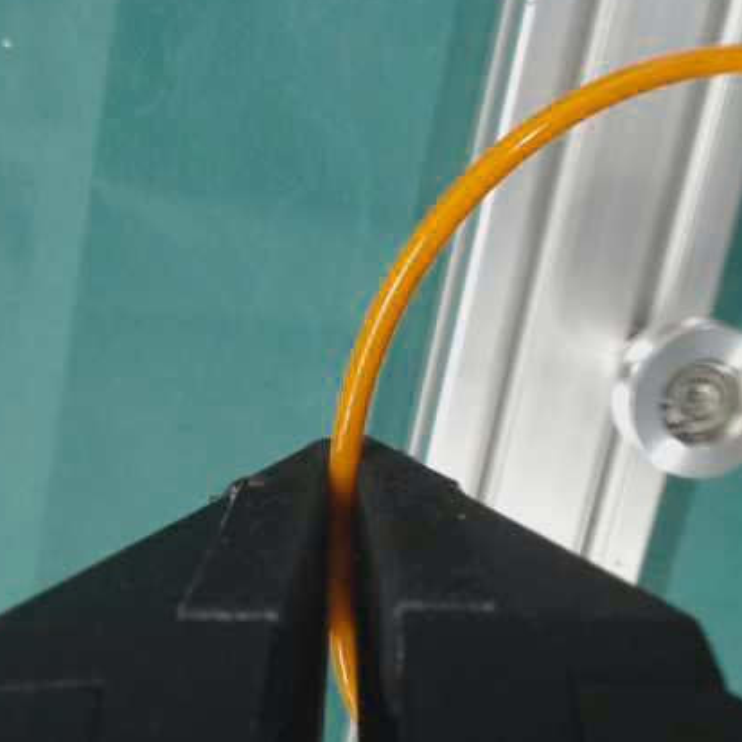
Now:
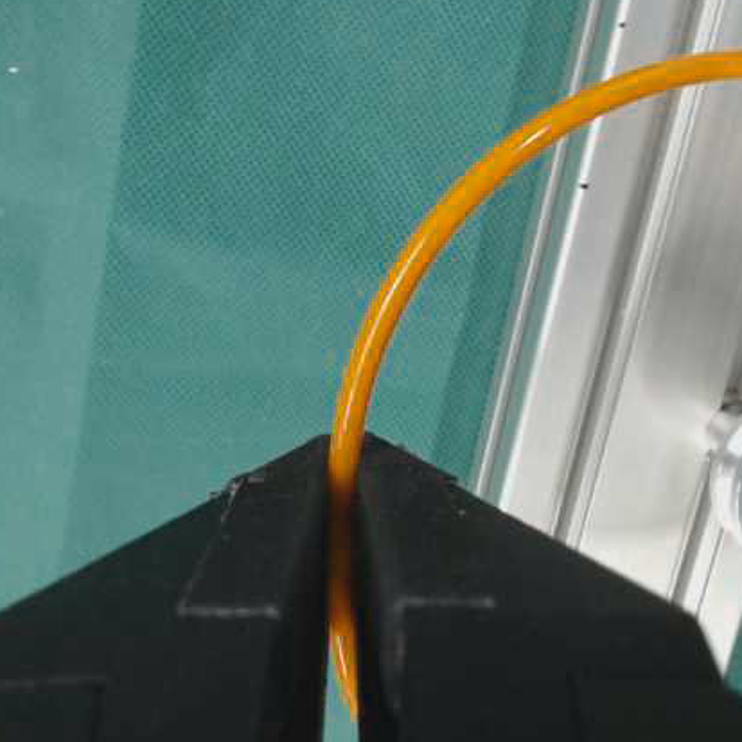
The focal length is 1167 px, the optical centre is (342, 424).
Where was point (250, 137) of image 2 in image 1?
[215, 103]
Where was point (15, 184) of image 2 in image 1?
[7, 144]
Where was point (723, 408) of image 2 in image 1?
[630, 336]
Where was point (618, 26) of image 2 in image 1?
[532, 1]
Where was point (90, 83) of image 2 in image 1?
[74, 54]
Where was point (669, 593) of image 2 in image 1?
[585, 503]
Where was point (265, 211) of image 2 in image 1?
[228, 168]
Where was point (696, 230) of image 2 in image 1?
[603, 182]
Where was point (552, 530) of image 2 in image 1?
[482, 447]
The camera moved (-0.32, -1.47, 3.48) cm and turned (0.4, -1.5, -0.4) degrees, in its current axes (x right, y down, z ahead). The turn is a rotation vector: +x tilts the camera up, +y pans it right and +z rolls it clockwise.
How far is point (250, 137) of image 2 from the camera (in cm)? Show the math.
Same point in image 1: (215, 103)
Lens distortion: small
Without the rotation = (215, 103) rotated by (-0.4, 1.5, 0.4) degrees = (248, 112)
Parallax in y = 112 - 137 = -25 px
Pixels from centre = 112 - 424 = -312 px
Depth = (focal length × move down - pixels from centre × move ahead) / parallax = (1167 × (-1.47) - (-312) × 3.48) / (-25) = (-1715.49 - (-1085.76)) / (-25) = -629.73 / (-25) = 25.2 cm
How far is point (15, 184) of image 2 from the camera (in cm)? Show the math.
Same point in image 1: (7, 144)
Lens distortion: small
Without the rotation = (7, 144) rotated by (-0.4, 1.5, 0.4) degrees = (42, 152)
Parallax in y = 152 - 184 = -32 px
Pixels from centre = 152 - 424 = -272 px
Depth = (focal length × move down - pixels from centre × move ahead) / parallax = (1167 × (-1.47) - (-272) × 3.48) / (-32) = (-1715.49 - (-946.56)) / (-32) = -768.93 / (-32) = 24.0 cm
